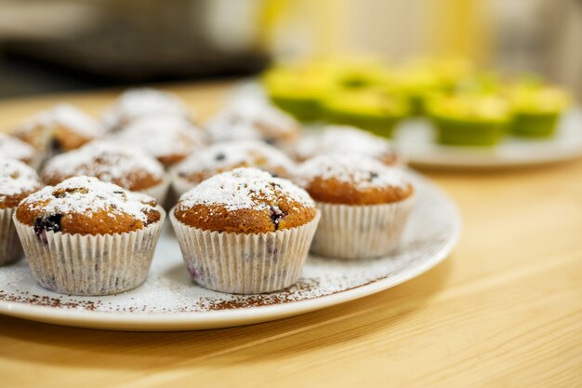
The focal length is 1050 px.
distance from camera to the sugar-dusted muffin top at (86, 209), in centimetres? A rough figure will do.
50
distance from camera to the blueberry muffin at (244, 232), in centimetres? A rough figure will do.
50
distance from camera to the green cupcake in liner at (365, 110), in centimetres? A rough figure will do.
79
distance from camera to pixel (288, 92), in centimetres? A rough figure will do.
89
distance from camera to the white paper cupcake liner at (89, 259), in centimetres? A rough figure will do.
50
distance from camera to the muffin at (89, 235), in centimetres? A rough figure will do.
49
